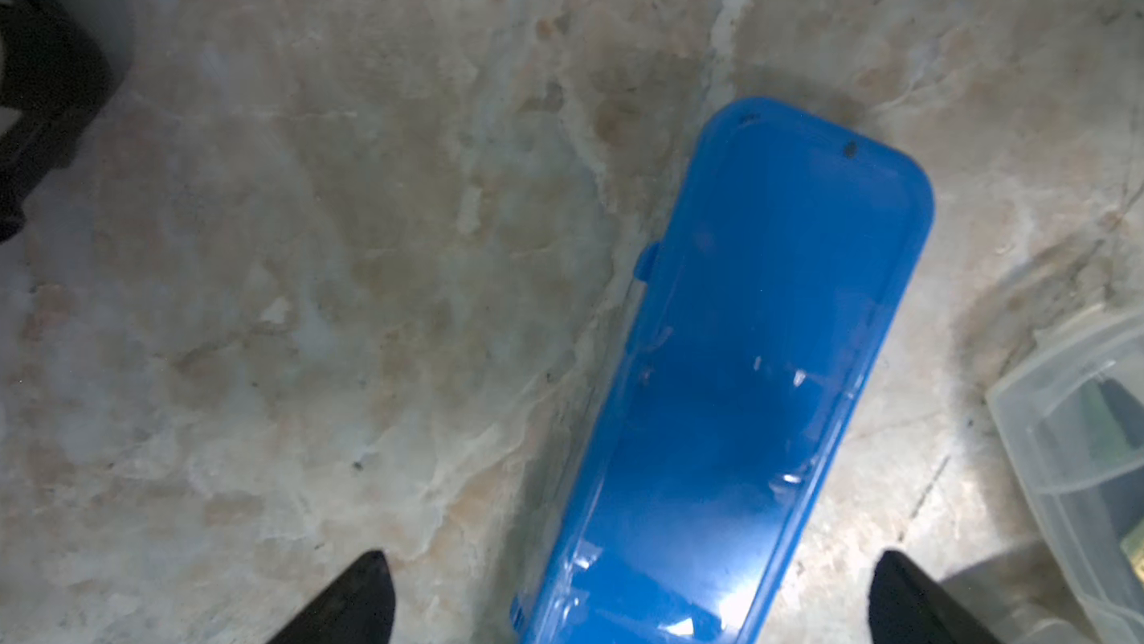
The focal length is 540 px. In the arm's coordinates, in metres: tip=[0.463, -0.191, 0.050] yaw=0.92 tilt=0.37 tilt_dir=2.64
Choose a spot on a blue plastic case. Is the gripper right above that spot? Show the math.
Blue plastic case: at (777, 274)
Where the gripper would land: (637, 484)
Offset right in the picture ≈ 0.030 m
Offset up in the picture ≈ 0.046 m
Picture right, in the arm's axes = (cos(yaw), sin(yaw)) = (cos(0.92), sin(0.92)) = (0.606, 0.796)
Picture up, in the arm's axes = (-sin(yaw), cos(yaw)) = (-0.796, 0.606)
Move = offset right · picture right + offset up · picture up = 0.030 · (0.606, 0.796) + 0.046 · (-0.796, 0.606) = (-0.018, 0.052) m
Goal = tip + move = (0.463, -0.191) + (-0.018, 0.052) = (0.445, -0.139) m
Length of the move = √((-0.018)² + 0.052²) = 0.055 m
Lined up (within 0.02 m)? 0.055 ≥ 0.02, so no
